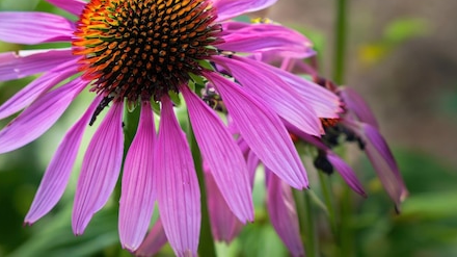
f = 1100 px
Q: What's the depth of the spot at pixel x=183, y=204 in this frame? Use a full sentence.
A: The spot at pixel x=183, y=204 appears at a camera distance of 251 mm.
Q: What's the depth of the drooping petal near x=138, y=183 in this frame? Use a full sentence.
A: The drooping petal near x=138, y=183 appears at a camera distance of 256 mm.
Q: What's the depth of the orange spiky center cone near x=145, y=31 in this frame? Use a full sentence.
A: The orange spiky center cone near x=145, y=31 appears at a camera distance of 278 mm.
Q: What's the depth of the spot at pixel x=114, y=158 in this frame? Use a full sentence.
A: The spot at pixel x=114, y=158 appears at a camera distance of 263 mm.
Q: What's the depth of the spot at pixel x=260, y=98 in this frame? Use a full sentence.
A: The spot at pixel x=260, y=98 appears at a camera distance of 262 mm.
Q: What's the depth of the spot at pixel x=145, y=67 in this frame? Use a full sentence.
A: The spot at pixel x=145, y=67 appears at a camera distance of 272 mm.
